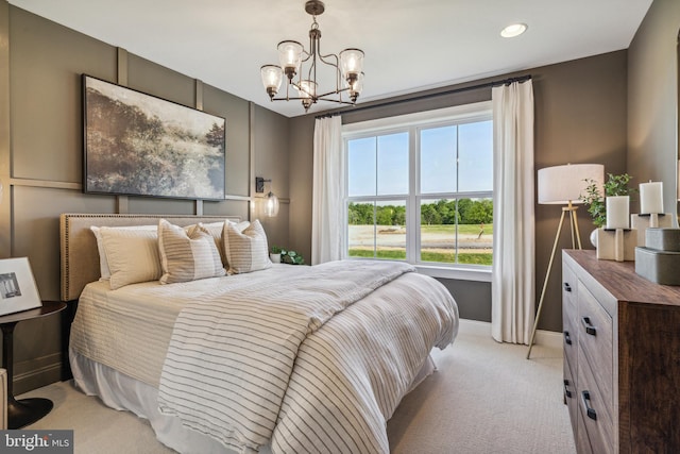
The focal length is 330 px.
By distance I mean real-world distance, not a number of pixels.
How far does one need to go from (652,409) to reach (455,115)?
3.29 metres

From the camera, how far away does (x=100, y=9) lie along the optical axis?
228 cm

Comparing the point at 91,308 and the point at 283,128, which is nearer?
the point at 91,308

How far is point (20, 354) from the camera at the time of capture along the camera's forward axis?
2.31 m

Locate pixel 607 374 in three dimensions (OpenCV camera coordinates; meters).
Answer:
(0.78, 0.43, 0.97)

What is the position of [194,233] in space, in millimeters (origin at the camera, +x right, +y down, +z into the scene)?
(-1201, 53, 2734)

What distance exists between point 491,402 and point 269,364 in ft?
5.52

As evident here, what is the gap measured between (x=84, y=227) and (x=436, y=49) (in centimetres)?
317

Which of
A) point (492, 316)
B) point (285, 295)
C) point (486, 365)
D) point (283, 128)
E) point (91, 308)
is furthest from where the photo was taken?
point (283, 128)

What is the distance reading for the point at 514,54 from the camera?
295 cm

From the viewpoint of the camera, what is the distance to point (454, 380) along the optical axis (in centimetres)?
252

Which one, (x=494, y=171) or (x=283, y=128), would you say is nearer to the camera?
(x=494, y=171)

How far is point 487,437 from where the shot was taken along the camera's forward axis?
1.85 m

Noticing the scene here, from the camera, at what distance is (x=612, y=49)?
2.87m

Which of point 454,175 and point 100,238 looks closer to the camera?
point 100,238

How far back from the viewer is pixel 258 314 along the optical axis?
151 cm

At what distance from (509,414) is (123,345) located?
7.94 feet

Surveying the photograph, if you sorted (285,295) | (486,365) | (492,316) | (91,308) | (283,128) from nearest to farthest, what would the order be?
(285,295) → (91,308) → (486,365) → (492,316) → (283,128)

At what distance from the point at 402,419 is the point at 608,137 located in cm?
296

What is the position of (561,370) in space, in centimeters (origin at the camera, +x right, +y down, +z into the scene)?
(179, 116, 267)

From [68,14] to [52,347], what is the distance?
7.93ft

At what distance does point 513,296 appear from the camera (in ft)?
10.6

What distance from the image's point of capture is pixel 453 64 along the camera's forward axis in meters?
3.13
